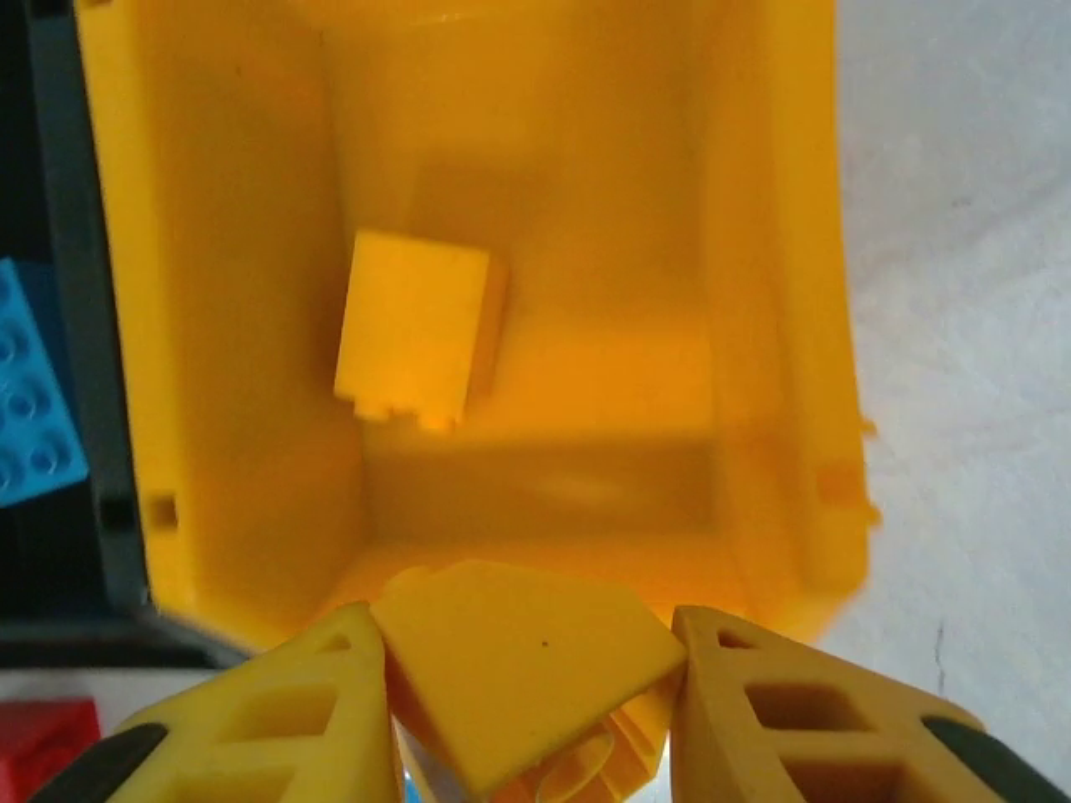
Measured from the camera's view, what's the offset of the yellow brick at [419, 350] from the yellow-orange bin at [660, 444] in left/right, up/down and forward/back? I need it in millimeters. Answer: 60 mm left / 23 mm up / 26 mm back
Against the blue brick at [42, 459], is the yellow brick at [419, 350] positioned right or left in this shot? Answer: Right
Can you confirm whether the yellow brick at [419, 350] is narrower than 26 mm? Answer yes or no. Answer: No
